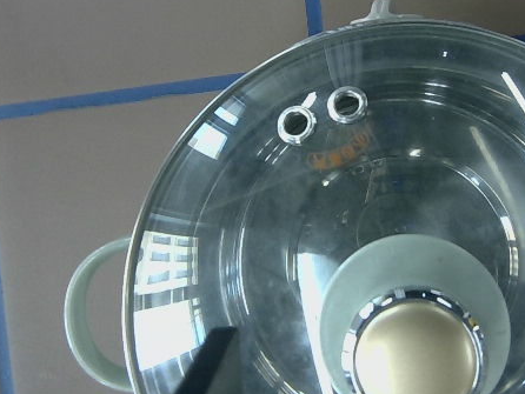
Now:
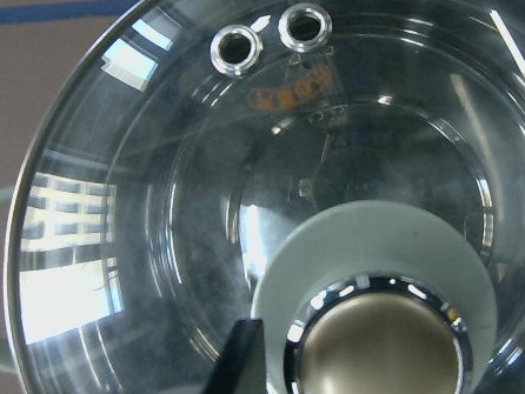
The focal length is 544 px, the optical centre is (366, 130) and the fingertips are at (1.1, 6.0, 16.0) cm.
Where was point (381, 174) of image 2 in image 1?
[416, 215]
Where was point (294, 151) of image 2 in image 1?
[343, 198]
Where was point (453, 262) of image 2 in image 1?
[472, 281]
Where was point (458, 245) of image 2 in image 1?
[476, 268]
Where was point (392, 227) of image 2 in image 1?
[422, 253]
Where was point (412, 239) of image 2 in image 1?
[438, 262]
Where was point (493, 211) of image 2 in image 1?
[517, 243]
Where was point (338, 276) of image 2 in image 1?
[380, 292]
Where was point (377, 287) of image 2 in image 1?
[411, 298]
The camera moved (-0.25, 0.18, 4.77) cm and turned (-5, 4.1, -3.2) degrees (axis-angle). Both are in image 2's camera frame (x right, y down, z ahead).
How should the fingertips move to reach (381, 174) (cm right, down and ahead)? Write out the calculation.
Match in image 1: (416, 215)
Lens distortion: small
With the camera's turn undone = (416, 215) rotated by (5, -4.1, 3.2) degrees = (373, 168)
Parallax in x = 373 - 381 = -8 px, too small to triangulate
Depth by eye ≈ 26.0 cm
Right of the camera = (x - centre x) * depth / focal length = (381 - 366) * 26.0 / 544 = 0.7 cm
Down from the camera = (y - centre y) * depth / focal length = (174 - 130) * 26.0 / 544 = 2.1 cm
From the fingertips = (right, down, depth) - fingertips = (0.7, 2.1, 26.0) - (1.1, 6.0, 16.0) = (-0.4, -3.9, 10.0) cm
Between the fingers? no
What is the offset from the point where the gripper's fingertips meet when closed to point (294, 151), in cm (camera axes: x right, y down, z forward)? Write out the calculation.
Match in image 1: (343, 198)
Lens distortion: small
With the camera's turn undone = (343, 198) rotated by (5, -4.1, 3.2) degrees = (302, 148)
Parallax in x = 302 - 294 = 8 px, too small to triangulate
Depth by eye ≈ 25.2 cm
Right of the camera = (x - centre x) * depth / focal length = (294 - 366) * 25.2 / 544 = -3.3 cm
Down from the camera = (y - centre y) * depth / focal length = (151 - 130) * 25.2 / 544 = 1.0 cm
From the fingertips = (right, down, depth) - fingertips = (-3.3, 1.0, 25.2) - (1.1, 6.0, 16.0) = (-4.4, -5.0, 9.2) cm
Between the fingers? no
